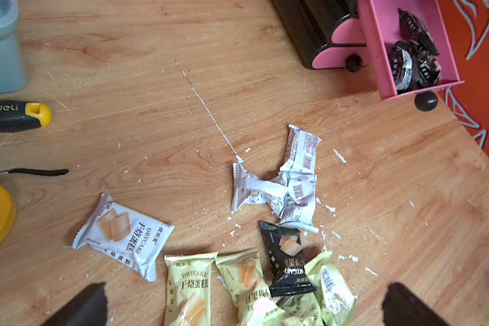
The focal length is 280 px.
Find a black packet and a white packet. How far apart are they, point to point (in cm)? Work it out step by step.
Black packet: at (291, 283), depth ≈ 30.5 cm
White packet: at (118, 232), depth ≈ 27.4 cm
Difference across the image ≈ 18.5 cm
Depth difference = 30.5 - 27.4 = 3.1 cm
Straight-line distance = √(difference across the image² + depth difference²) = √(18.5² + 3.1²) = 18.8 cm
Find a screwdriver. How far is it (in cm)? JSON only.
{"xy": [1, 115], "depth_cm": 28.0}
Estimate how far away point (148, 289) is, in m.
0.275
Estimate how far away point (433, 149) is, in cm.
54.1
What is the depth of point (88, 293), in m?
0.089
